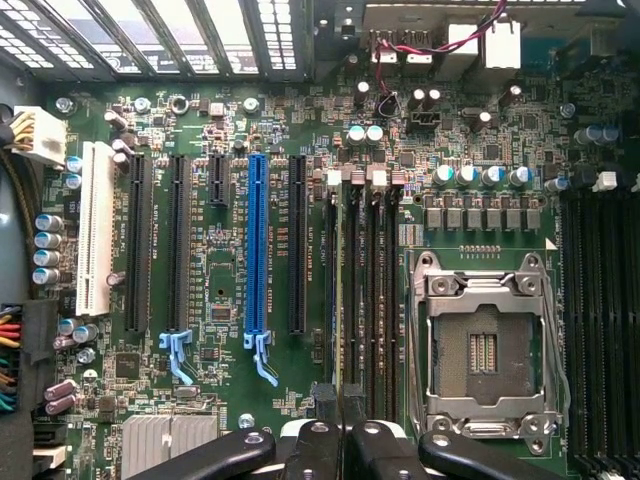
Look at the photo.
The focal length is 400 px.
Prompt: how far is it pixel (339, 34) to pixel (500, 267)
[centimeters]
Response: 14.4 centimeters.

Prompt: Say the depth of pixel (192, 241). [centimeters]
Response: 20.6 centimeters.

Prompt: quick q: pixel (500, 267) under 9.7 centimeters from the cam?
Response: No.

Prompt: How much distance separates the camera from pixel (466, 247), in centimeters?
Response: 20.6 centimeters.

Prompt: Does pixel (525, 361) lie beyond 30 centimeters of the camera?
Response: No.

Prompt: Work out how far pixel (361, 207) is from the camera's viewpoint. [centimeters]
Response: 20.4 centimeters.

